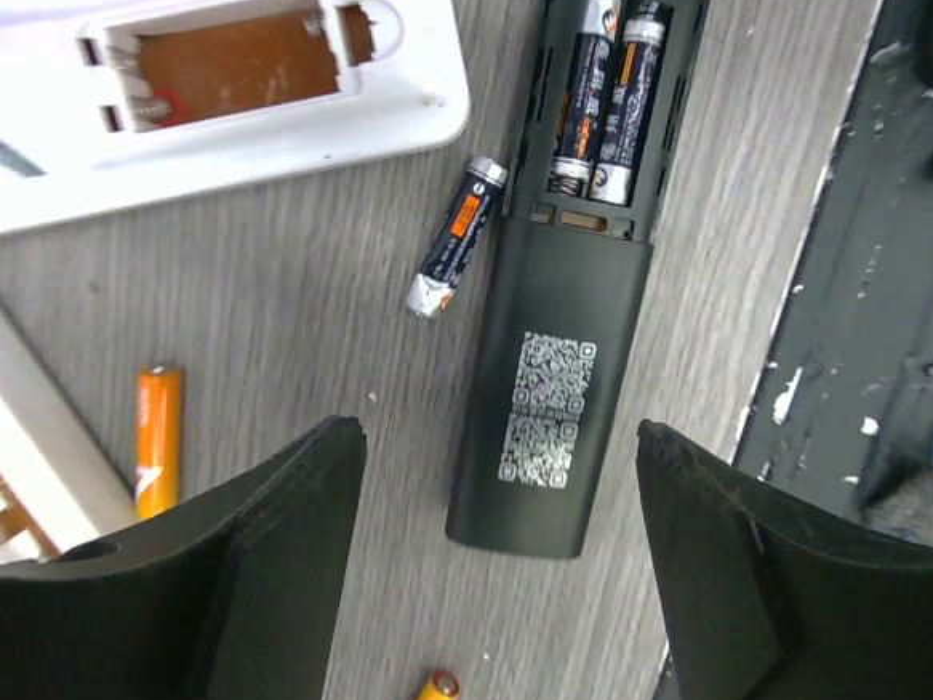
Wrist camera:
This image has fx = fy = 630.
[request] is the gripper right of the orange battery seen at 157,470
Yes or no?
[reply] Yes
